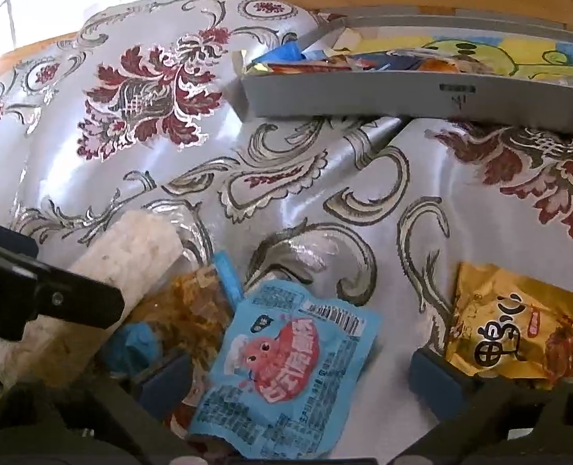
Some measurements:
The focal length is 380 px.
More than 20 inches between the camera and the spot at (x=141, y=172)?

no

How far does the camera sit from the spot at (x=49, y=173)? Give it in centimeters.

26.4 centimeters.

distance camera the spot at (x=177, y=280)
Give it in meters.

Depth: 0.207 meters.

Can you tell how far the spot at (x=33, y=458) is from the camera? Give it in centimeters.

Estimated at 4.7 centimeters.

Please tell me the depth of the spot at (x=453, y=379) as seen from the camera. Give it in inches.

3.8 inches or so.

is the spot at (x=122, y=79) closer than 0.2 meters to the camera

no

